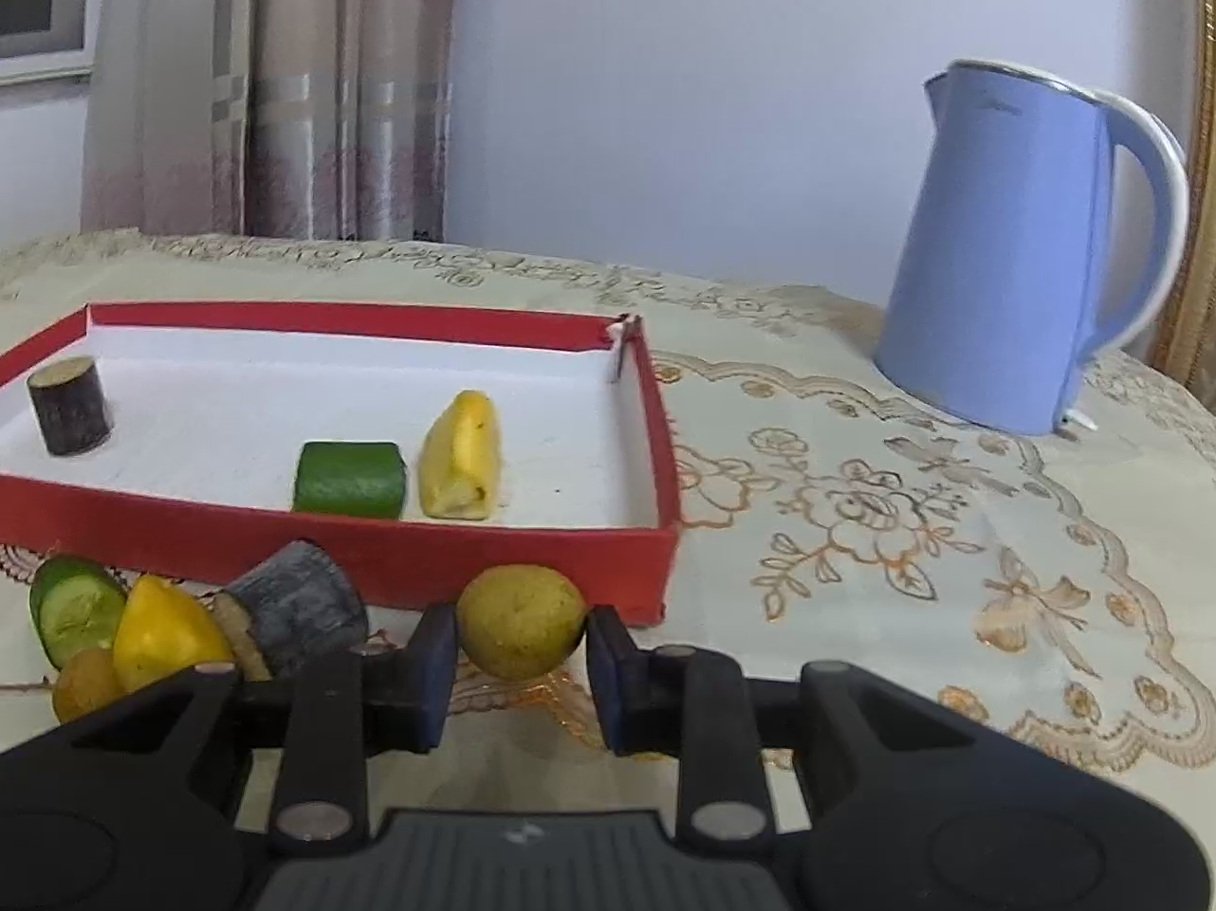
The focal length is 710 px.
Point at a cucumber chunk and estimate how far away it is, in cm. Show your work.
Position in the image: (346, 479)
Endpoints: (296, 473), (406, 482)
Span in pixels = √((406 - 296)² + (482 - 473)²) = 110 px
Physical span ≈ 3.5 cm
Depth = focal length × physical span / span in pixels = 710 × 3.5 / 110 = 22.6 cm
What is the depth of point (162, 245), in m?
0.629
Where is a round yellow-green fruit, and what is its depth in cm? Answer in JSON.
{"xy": [521, 620], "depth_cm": 13.3}
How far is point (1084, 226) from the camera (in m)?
0.317
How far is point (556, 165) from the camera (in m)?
1.206
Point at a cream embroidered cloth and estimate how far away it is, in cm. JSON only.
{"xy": [924, 530], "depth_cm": 25.9}
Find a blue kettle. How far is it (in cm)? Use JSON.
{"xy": [1009, 253], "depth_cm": 34.4}
